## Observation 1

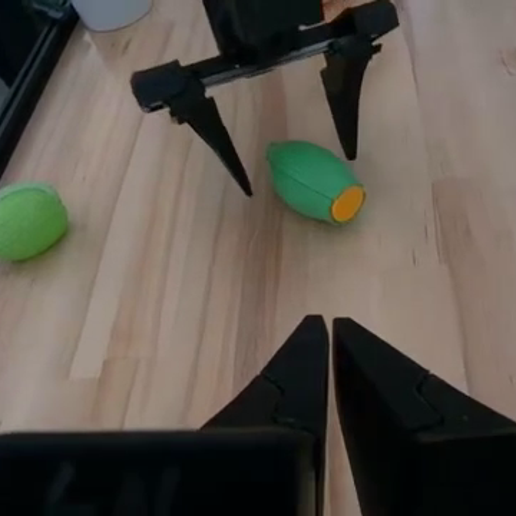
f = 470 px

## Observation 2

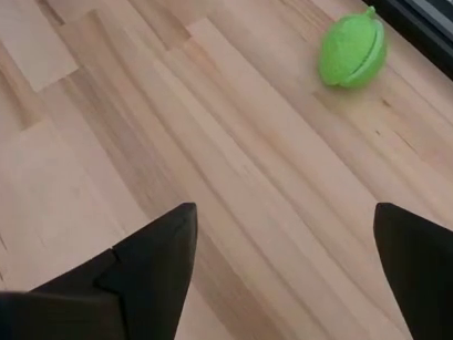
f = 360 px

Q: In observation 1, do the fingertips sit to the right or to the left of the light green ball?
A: right
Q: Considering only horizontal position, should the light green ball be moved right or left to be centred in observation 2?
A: left
